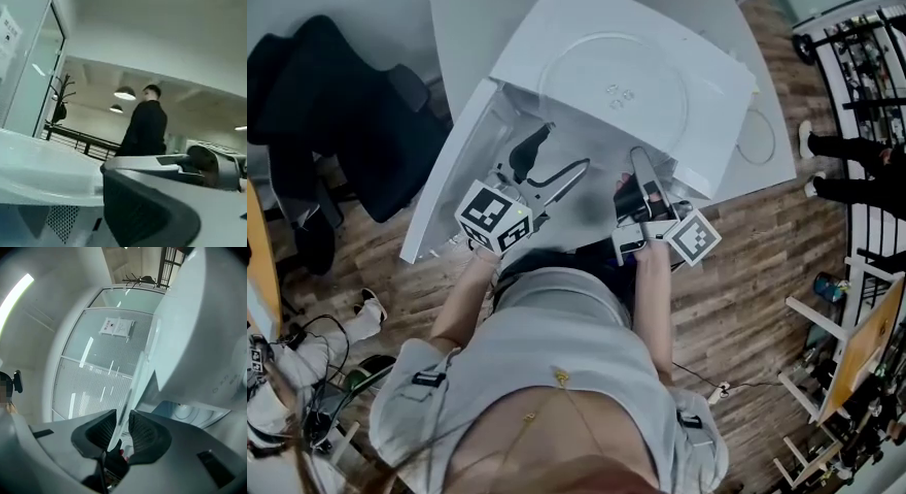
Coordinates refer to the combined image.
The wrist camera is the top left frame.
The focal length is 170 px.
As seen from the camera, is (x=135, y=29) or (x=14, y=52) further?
(x=135, y=29)

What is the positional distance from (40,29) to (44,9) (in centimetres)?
21.3

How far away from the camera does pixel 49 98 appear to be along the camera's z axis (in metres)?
2.202

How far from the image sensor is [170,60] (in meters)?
2.572

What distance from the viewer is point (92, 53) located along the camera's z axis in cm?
240.3

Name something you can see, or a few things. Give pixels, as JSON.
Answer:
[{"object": "turntable plate", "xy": [15, 160]}]

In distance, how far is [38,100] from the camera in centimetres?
191.6

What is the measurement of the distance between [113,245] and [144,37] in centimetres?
271.4

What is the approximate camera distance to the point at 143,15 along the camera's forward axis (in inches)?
100.78

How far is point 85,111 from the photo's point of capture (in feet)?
14.703

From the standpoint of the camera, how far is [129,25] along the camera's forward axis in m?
2.515

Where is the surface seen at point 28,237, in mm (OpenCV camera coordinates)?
(-156, 229, 280)

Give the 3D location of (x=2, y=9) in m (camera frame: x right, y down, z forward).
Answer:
(-0.713, -0.744, 0.775)

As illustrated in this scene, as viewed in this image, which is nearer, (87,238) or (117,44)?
(87,238)

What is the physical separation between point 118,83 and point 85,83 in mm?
873

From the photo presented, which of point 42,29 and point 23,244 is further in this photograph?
point 42,29

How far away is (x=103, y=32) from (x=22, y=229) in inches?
105.01

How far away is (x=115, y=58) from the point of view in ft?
8.046
